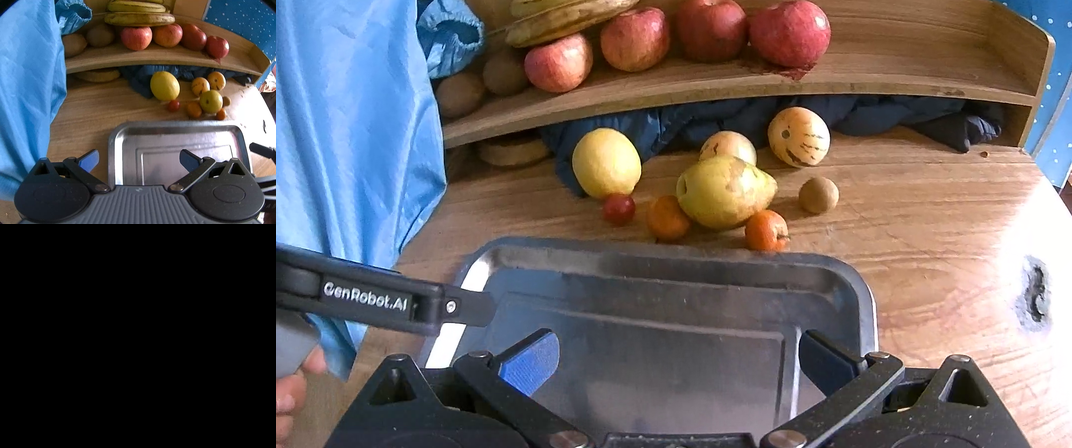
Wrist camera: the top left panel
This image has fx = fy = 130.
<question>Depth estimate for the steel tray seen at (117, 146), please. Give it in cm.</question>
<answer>Approximately 20.0 cm.</answer>
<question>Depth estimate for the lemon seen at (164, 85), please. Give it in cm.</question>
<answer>Approximately 22.0 cm.</answer>
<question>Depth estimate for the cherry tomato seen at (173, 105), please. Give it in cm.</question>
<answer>Approximately 23.9 cm.</answer>
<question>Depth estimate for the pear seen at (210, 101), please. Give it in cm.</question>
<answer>Approximately 21.7 cm.</answer>
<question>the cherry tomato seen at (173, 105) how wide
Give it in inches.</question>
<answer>About 1.1 in, judging by the image.</answer>
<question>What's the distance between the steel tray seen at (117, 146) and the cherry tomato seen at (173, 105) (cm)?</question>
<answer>About 13.0 cm, straight-line.</answer>
